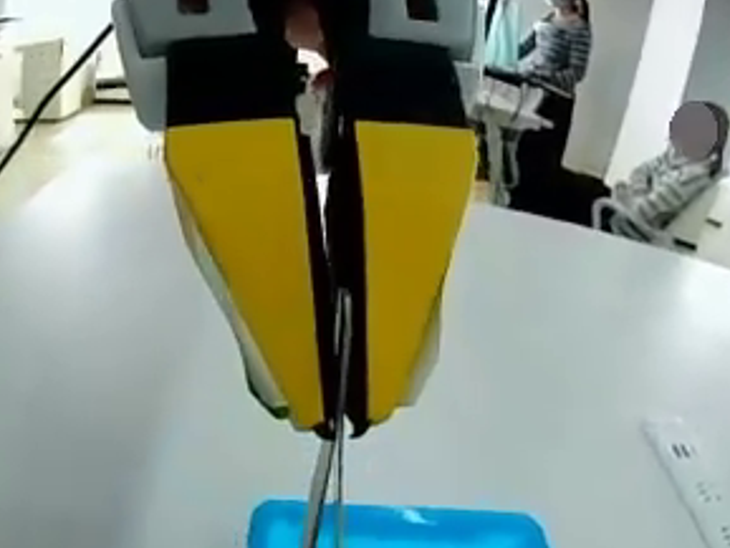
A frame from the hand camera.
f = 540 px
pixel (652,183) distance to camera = 1.82 m
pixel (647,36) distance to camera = 3.62 m
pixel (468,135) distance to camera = 0.09 m
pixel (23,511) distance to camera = 0.20 m
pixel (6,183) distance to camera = 2.36 m
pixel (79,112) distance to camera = 3.82 m
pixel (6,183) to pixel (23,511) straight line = 2.84 m
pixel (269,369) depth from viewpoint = 0.07 m
